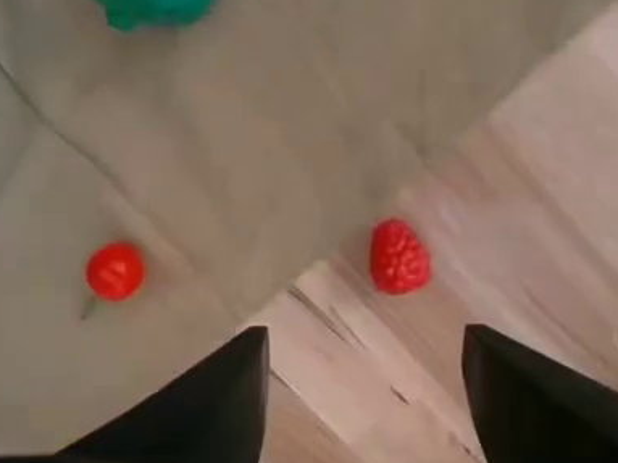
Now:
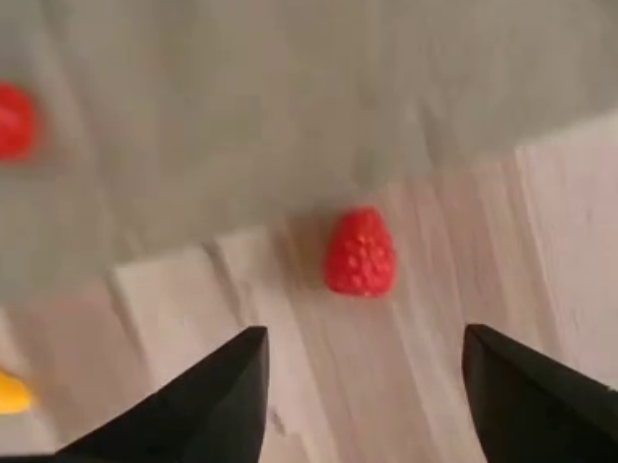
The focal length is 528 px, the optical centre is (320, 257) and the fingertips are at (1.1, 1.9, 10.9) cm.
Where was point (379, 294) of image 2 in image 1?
[423, 285]
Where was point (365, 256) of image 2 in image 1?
[397, 263]
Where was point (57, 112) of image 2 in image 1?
[151, 245]
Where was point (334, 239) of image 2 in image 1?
[373, 256]
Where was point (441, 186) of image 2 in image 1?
[440, 173]
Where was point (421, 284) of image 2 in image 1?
[460, 253]
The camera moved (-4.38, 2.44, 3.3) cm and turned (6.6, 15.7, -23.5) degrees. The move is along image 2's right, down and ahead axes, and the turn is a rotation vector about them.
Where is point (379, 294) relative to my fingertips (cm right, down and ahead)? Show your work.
Match in image 1: (423, 285)
Lens distortion: small
With the camera's turn undone = (423, 285) rotated by (-6.6, -15.7, 23.5) degrees = (249, 354)
Parallax in x = 249 - 379 = -130 px
Pixels from centre = 249 - 320 = -71 px
Depth = (focal length * move right - pixels from centre * move ahead) / parallax = (528 * (-4.38) - (-71) * 3.3) / (-130) = (-2312.64 - (-234.3)) / (-130) = -2078.34 / (-130) = 16.0 cm
Right of the camera = (x - centre x) * depth / focal length = (379 - 320) * 16.0 / 528 = 1.8 cm
Down from the camera = (y - centre y) * depth / focal length = (294 - 257) * 16.0 / 528 = 1.1 cm
Offset = (right, down, depth) - fingertips = (1.8, 1.1, 16.0) - (1.1, 1.9, 10.9) = (0.7, -0.8, 5.1) cm
Between the fingers? no
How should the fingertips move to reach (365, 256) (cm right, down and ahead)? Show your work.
Match in image 1: (397, 263)
Lens distortion: small
With the camera's turn undone = (397, 263) rotated by (-6.6, -15.7, 23.5) degrees = (234, 324)
Parallax in x = 234 - 365 = -131 px
Pixels from centre = 234 - 320 = -86 px
Depth = (focal length * move right - pixels from centre * move ahead) / parallax = (528 * (-4.38) - (-86) * 3.3) / (-131) = (-2312.64 - (-283.8)) / (-131) = -2028.84 / (-131) = 15.5 cm
Right of the camera = (x - centre x) * depth / focal length = (365 - 320) * 15.5 / 528 = 1.3 cm
Down from the camera = (y - centre y) * depth / focal length = (256 - 257) * 15.5 / 528 = 0.0 cm
Offset = (right, down, depth) - fingertips = (1.3, 0.0, 15.5) - (1.1, 1.9, 10.9) = (0.2, -1.9, 4.6) cm
Between the fingers? no
